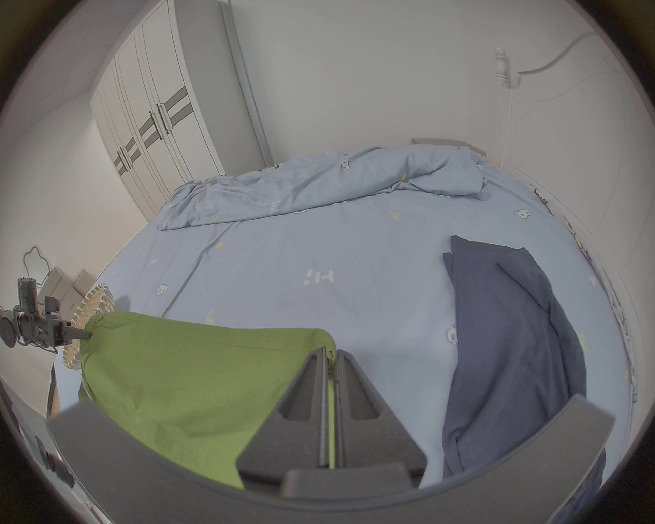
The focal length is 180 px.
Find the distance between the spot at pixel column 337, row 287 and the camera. 10.3 inches
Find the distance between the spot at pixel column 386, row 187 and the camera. 18.1 inches
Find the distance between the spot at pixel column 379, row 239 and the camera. 12.7 inches
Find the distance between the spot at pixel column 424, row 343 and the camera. 7.2 inches
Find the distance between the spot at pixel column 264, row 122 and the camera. 44.6 inches
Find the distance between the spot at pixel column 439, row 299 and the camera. 8.5 inches
